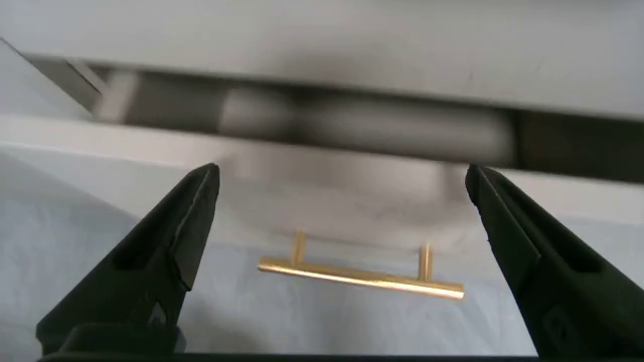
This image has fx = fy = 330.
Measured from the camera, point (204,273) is 63.6 cm away.
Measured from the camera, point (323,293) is 61.9 cm away.
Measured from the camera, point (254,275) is 63.0 cm away.
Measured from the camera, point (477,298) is 61.0 cm away.
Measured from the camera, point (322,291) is 62.1 cm away.
